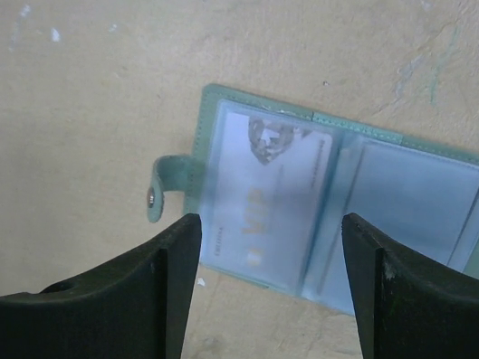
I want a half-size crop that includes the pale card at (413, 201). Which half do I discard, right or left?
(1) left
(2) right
(1) left
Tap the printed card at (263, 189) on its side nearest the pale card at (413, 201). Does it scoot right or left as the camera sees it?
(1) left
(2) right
(1) left
